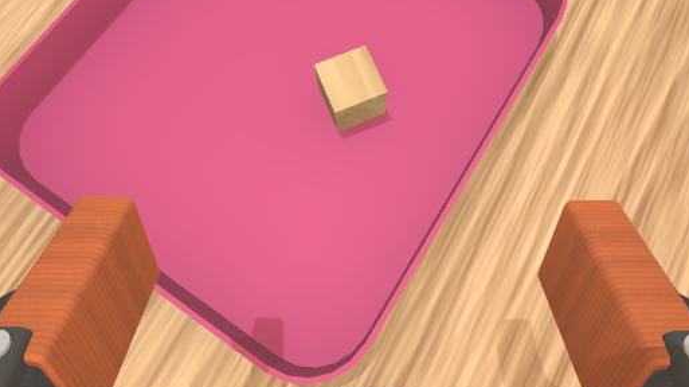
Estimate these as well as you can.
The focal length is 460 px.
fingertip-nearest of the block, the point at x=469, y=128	the block
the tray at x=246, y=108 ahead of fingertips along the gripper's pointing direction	12 centimeters
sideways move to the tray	5 centimeters to the left
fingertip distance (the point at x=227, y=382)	12 centimeters
